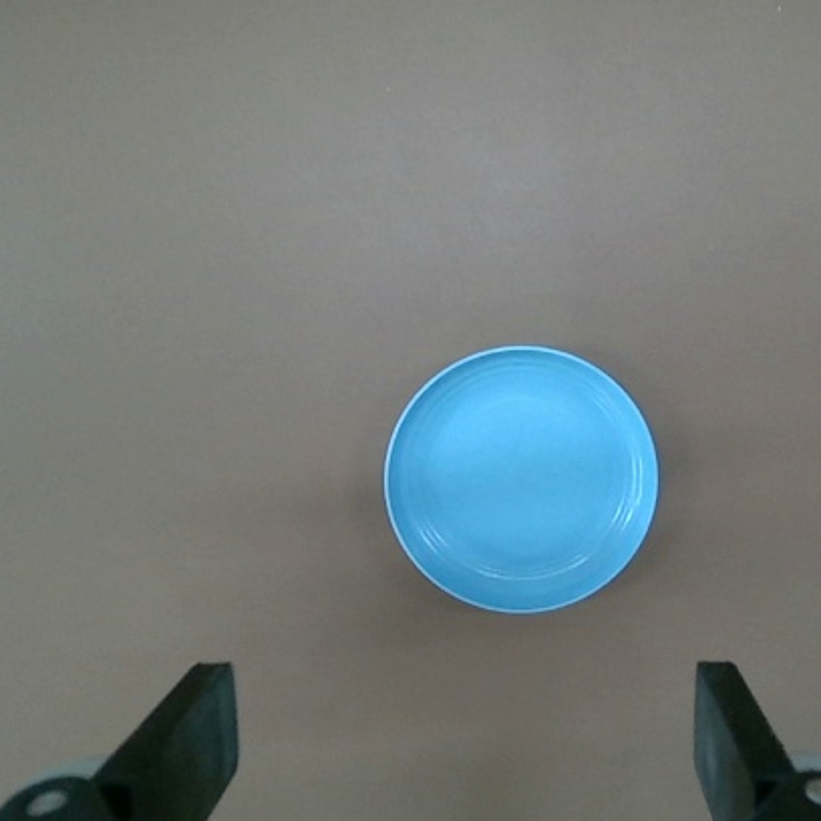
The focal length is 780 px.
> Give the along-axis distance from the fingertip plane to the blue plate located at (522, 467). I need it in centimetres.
~41.4cm
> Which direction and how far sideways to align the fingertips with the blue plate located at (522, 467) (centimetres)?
Right 1.3cm
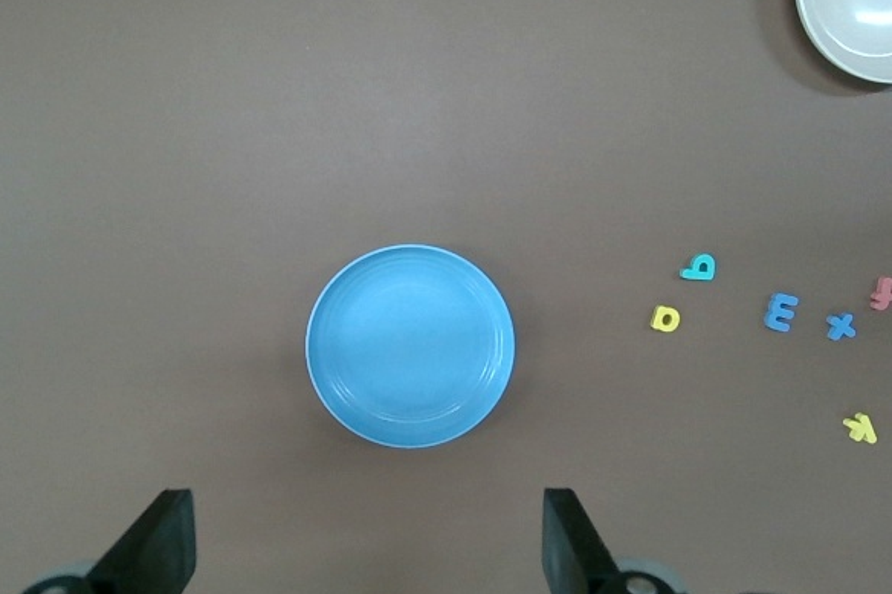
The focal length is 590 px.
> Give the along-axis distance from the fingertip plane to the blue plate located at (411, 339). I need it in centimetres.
~41.2cm
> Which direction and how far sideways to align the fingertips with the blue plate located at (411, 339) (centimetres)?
Right 1.3cm
